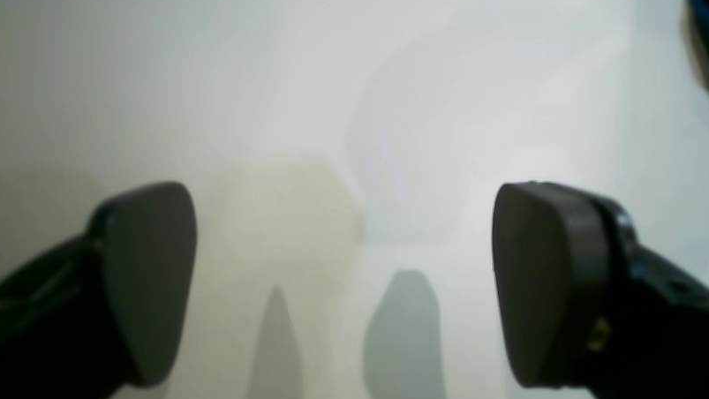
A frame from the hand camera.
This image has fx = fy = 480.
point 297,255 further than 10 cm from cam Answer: yes
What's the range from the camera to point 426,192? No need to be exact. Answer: 16 cm
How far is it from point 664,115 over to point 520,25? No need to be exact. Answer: 6 cm
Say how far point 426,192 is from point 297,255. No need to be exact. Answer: 5 cm
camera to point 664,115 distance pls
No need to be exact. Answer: 17 cm
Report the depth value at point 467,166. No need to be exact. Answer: 17 cm
